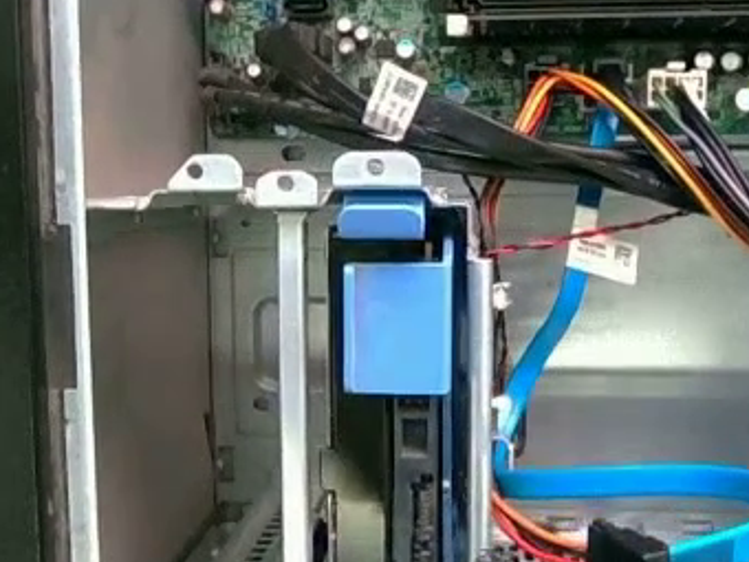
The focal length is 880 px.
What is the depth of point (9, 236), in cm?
16.0
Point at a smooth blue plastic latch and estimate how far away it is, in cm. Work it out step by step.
Location: (397, 325)
Endpoints: (398, 263), (398, 395)
Apparent size = 395 - 263 = 132 px
Actual size ~ 2.6 cm
Distance from the camera = focal length * actual size / apparent size = 880 * 2.6 / 132 = 17.3 cm
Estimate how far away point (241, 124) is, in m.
0.308
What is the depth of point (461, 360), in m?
0.183
